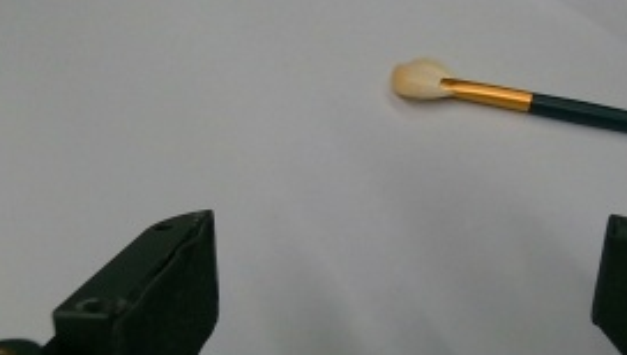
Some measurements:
point 38,197 camera distance: 20 cm
range to point 104,250: 18 cm
Euclidean point 446,284–point 104,250: 11 cm
point 429,273 range from camera: 15 cm
camera distance difference point 376,201 vs point 446,284: 2 cm
